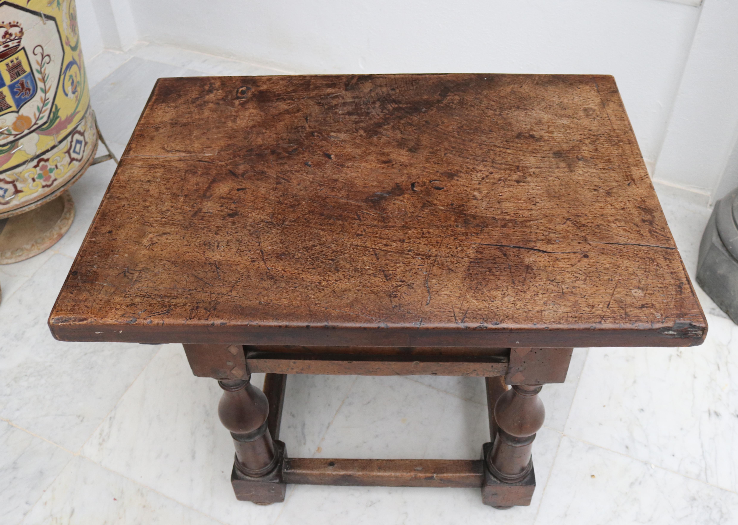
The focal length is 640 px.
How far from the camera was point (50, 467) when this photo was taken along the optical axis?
1.54 m

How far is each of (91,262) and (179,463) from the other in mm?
666

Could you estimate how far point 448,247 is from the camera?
109 centimetres

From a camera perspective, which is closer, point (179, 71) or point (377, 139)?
point (377, 139)

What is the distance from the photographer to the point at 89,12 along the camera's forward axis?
282cm

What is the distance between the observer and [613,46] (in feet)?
6.98

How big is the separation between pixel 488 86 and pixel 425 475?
870 mm

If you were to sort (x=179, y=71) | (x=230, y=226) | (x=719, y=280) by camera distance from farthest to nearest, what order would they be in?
(x=179, y=71) > (x=719, y=280) > (x=230, y=226)

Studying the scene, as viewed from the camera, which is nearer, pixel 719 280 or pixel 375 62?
pixel 719 280

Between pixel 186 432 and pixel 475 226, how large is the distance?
0.93 meters

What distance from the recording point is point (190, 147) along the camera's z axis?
4.28 ft

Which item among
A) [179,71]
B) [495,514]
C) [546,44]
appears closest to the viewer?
[495,514]

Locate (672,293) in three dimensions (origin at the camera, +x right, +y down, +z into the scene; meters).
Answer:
(0.48, 0.05, 1.01)

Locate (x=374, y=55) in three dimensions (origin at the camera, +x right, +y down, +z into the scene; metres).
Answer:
(0.02, -0.83, 2.58)

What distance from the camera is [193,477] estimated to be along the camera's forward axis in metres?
1.52

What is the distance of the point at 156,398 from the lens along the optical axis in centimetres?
167

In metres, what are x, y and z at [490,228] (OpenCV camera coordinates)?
(0.21, -0.06, 1.12)

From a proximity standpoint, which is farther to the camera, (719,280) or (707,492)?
(719,280)

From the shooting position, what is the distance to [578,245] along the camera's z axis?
3.55 feet

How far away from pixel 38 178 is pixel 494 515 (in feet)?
4.78

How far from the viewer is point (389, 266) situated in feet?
3.48

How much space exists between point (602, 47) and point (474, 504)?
5.06ft

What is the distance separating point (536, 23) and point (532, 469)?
1.52 meters
